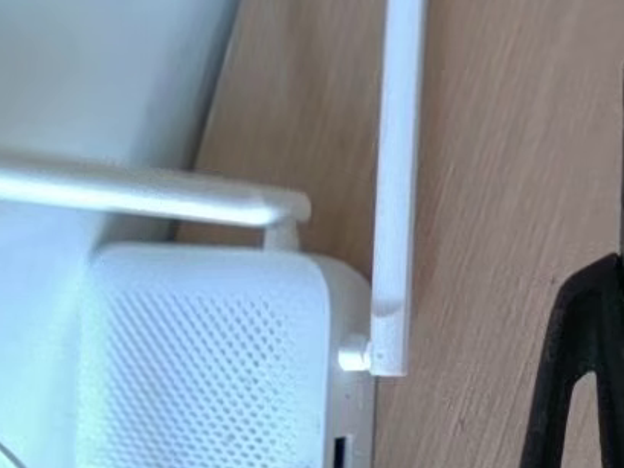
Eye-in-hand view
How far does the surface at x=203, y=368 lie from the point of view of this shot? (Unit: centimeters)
39.3 cm.

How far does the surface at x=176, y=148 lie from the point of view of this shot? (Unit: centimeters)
45.0 cm.

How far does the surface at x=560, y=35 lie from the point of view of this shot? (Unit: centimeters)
35.4 cm.

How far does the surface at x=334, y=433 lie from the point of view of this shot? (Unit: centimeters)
36.8 cm.

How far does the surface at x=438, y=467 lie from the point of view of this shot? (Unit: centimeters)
37.2 cm.

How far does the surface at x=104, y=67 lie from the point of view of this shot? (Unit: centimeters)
41.1 cm.

